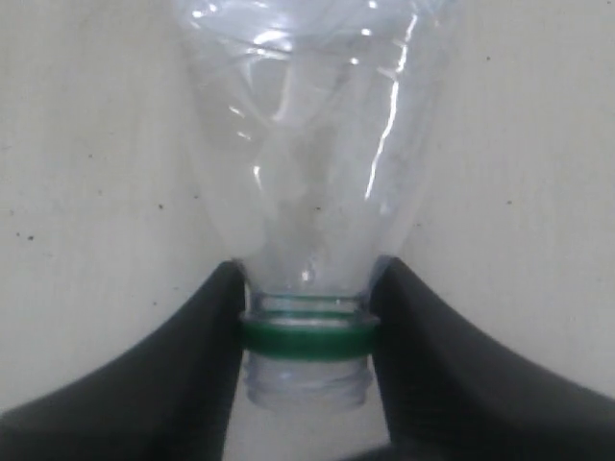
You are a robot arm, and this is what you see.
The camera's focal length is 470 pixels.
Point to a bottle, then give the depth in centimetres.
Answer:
(308, 144), 14.5 centimeters
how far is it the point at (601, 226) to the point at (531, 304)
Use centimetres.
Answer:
roughly 3.1 centimeters
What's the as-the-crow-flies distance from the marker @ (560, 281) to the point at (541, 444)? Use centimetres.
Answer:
I can't spot any marker.
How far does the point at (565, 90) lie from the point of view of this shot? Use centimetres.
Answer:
roughly 14.7 centimeters
